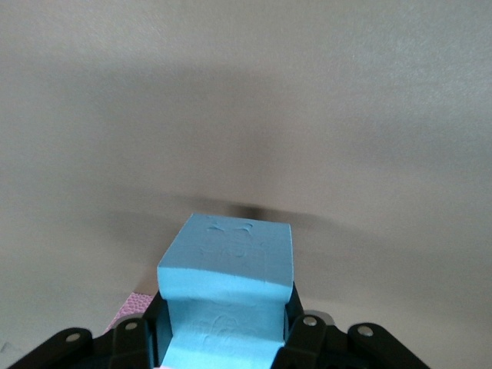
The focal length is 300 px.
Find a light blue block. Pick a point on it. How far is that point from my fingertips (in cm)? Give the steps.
Where the fingertips would meet: at (228, 294), depth: about 16.4 cm
Light blue block: at (226, 269), depth: about 12.8 cm
Ahead = object depth - fingertip depth = 12.8 - 16.4 = -3.6 cm
Right of the fingertips: about 0.2 cm
Down from the fingertips: about -2.4 cm
Distance = sqrt(ahead^2 + right^2 + down^2) = sqrt((-3.6)^2 + 0.2^2 + (-2.4)^2) = 4.3 cm
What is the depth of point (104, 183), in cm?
22.0
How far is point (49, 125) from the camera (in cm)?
21.1
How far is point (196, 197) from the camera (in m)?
0.21
